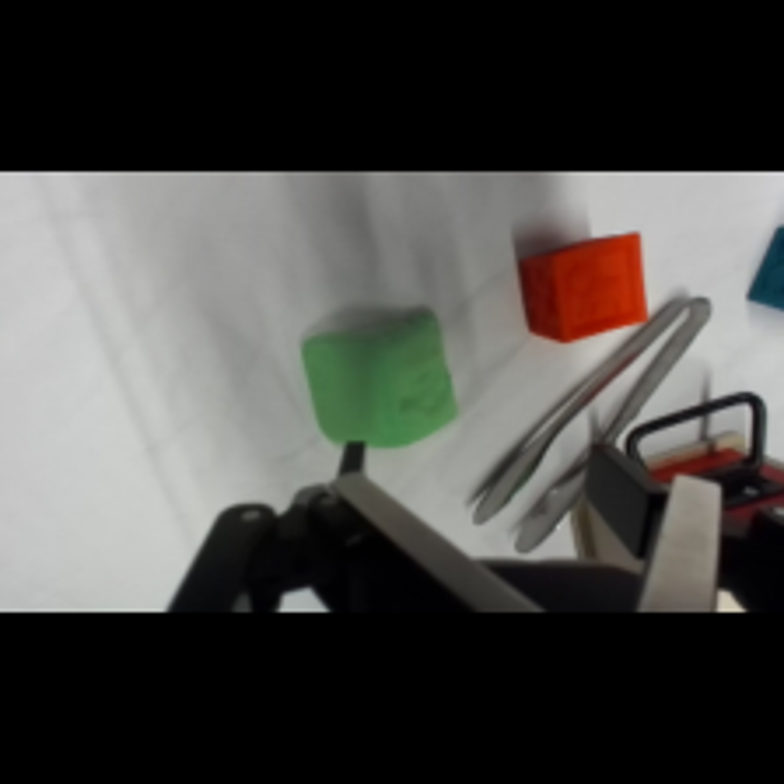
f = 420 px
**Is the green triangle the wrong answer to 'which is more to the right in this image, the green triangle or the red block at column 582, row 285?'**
yes

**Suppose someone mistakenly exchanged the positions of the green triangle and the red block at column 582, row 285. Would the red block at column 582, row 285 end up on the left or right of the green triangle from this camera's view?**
left

